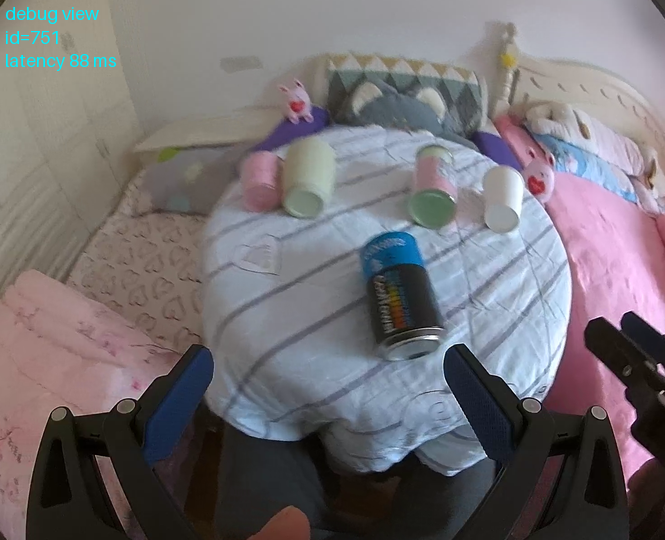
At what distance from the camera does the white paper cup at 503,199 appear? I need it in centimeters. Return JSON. {"estimate_cm": 32.2}
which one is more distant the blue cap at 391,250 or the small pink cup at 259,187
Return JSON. {"estimate": "small pink cup"}
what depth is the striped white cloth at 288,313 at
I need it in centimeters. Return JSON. {"estimate_cm": 28.4}
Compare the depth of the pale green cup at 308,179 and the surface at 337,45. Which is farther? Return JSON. {"estimate": "surface at 337,45"}
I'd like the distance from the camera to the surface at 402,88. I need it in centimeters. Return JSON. {"estimate_cm": 92.7}
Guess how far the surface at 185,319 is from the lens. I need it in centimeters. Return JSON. {"estimate_cm": 76.1}
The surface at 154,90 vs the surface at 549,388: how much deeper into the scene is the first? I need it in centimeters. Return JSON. {"estimate_cm": 104.4}
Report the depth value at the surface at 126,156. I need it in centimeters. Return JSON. {"estimate_cm": 145.9}
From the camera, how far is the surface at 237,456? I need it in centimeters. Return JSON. {"estimate_cm": 33.2}
